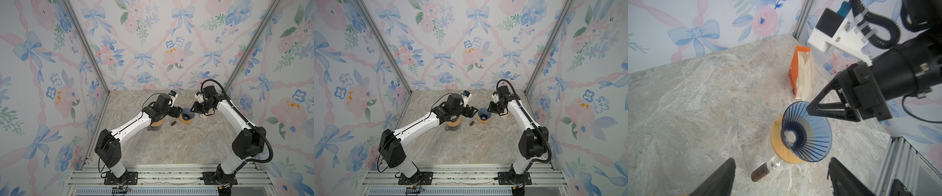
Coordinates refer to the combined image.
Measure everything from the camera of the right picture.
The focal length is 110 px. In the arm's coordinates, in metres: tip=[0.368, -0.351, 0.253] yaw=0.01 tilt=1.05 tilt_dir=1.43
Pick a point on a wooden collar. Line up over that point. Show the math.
Wooden collar: pixel (777, 147)
Going straight down, the gripper lands at: (761, 170)
Gap right in the picture ≈ 0.023 m
Gap up in the picture ≈ 0.035 m
Picture right, in the arm's axes = (cos(yaw), sin(yaw)) = (cos(0.01), sin(0.01)) = (1.000, 0.010)
Picture up, in the arm's axes = (-sin(yaw), cos(yaw)) = (-0.010, 1.000)
Move = gap right · picture right + gap up · picture up = 0.023 · (1.000, 0.010) + 0.035 · (-0.010, 1.000) = (0.023, 0.035) m
Target = tip + move = (0.368, -0.351) + (0.023, 0.035) = (0.391, -0.316) m
Distance to move = √(0.023² + 0.035²) = 0.042 m
Lined up already (within 0.02 m)? 0.042 ≥ 0.02, so no
